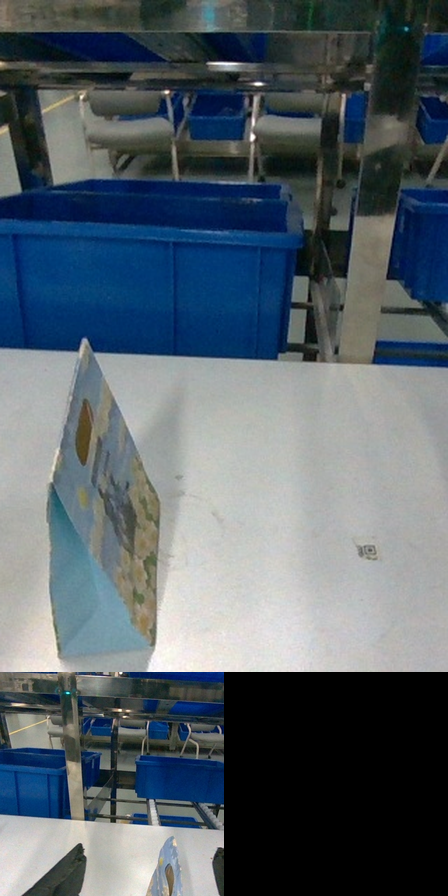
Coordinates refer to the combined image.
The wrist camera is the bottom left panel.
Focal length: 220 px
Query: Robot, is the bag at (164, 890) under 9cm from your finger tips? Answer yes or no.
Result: No.
